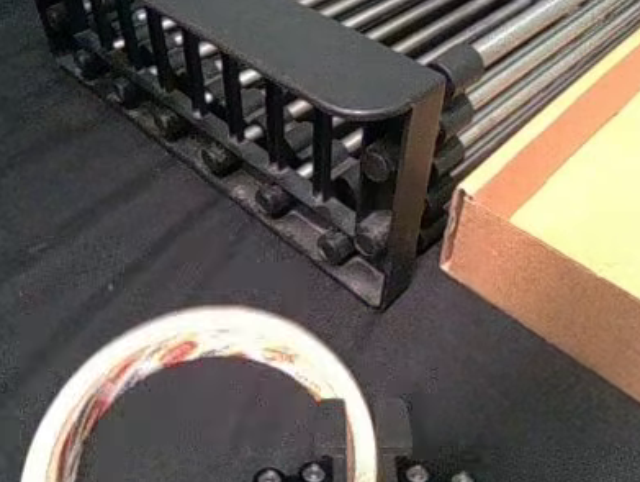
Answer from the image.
Next, the distance between the white tape near (x=162, y=359) and point (x=360, y=222). I need it in centimeters. Tell me briefly. roughly 7.5 centimetres
Say whether point (x=17, y=77) is located less than 73 centimetres from the camera that shot this. Return a boolean. true
does point (x=123, y=45) exceed 60 centimetres in distance from the camera
Return a boolean. false
